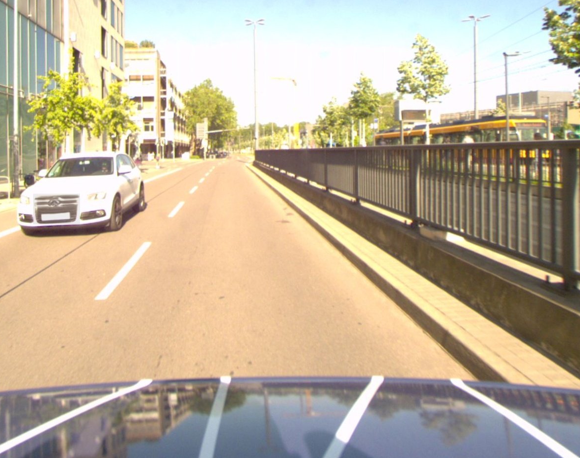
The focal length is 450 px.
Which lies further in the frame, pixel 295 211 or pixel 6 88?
pixel 6 88

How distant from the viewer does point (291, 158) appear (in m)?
16.0

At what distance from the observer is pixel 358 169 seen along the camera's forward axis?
25.8 feet

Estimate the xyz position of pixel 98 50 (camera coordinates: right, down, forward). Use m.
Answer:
(-16.04, -14.75, 33.90)

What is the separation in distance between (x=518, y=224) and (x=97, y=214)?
684cm

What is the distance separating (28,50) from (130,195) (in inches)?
732

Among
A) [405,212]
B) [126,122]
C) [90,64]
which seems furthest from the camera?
[90,64]

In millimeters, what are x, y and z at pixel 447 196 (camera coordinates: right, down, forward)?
(1497, -347, 4678)

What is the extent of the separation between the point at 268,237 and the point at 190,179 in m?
17.9

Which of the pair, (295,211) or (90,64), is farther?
(90,64)

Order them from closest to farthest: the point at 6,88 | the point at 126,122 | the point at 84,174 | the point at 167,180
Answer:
1. the point at 84,174
2. the point at 6,88
3. the point at 167,180
4. the point at 126,122

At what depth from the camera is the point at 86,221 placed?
796 cm

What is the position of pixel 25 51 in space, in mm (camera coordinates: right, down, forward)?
(-14565, -9580, 21722)

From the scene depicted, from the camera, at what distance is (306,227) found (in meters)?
9.33

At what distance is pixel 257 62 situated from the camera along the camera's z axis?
146ft

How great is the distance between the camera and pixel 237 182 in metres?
22.2

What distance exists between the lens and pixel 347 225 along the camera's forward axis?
792 cm

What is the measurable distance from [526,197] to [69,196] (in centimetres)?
732

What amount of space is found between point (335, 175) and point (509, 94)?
37.9 feet

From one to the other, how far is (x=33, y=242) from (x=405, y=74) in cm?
1813

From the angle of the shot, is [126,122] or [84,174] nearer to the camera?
[84,174]

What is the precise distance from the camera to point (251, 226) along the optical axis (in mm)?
9889

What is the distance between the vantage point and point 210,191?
58.1 feet
